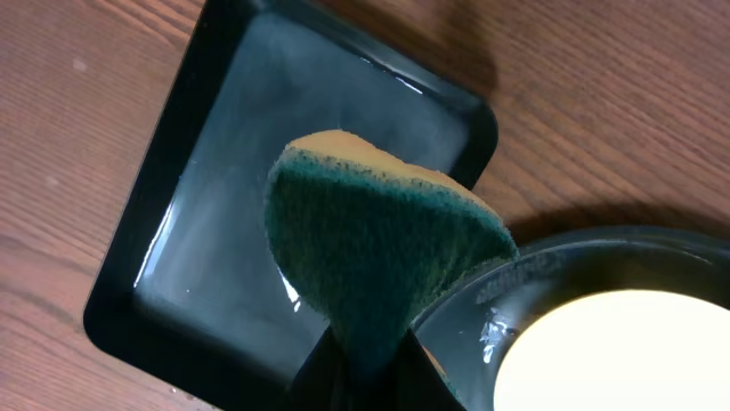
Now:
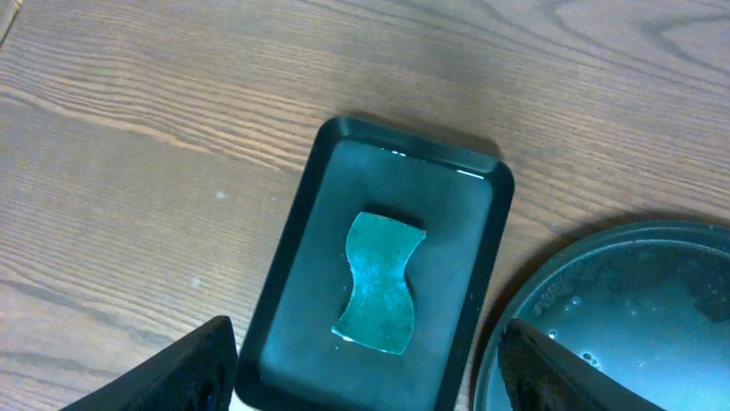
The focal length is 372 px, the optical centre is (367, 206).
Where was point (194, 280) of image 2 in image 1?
[49, 179]
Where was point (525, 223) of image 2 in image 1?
[498, 188]
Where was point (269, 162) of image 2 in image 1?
[151, 26]
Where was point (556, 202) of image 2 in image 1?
[550, 169]
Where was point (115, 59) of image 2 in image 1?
out of view
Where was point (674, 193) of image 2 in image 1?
[714, 189]
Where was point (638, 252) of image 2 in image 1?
[628, 256]
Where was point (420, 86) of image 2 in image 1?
out of view
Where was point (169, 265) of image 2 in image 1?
[13, 153]
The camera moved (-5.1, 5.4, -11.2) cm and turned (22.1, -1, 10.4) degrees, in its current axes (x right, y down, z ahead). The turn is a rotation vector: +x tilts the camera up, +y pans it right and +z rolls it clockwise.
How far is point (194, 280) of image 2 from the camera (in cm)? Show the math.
Match in image 1: (49, 179)
Lens distortion: small
Without the rotation = (49, 179) rotated by (-22.1, 1, -10.4) degrees = (49, 388)
Disparity in x = 49 − 194 = -145 px
Pixels from centre = 49 − 367 = -318 px
Depth = (focal length × move right − pixels from centre × move ahead) ÷ disparity = (372 × (-5.1) − (-318) × (-11.2)) ÷ (-145) = (-1897.2 − 3561.6) ÷ (-145) = -5458.8 ÷ (-145) = 37.6 cm
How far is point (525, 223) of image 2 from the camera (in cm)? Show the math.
Match in image 1: (498, 188)
Lens distortion: small
Without the rotation = (498, 188) rotated by (-22.1, 1, -10.4) degrees = (519, 310)
Disparity in y = 310 − 223 = 87 px
Pixels from centre = 310 − 206 = 104 px
Depth = (focal length × move down − pixels from centre × move ahead) ÷ disparity = (372 × 5.4 − 104 × (-11.2)) ÷ 87 = (2008.8 − (-1164.8)) ÷ 87 = 3173.6 ÷ 87 = 36.5 cm
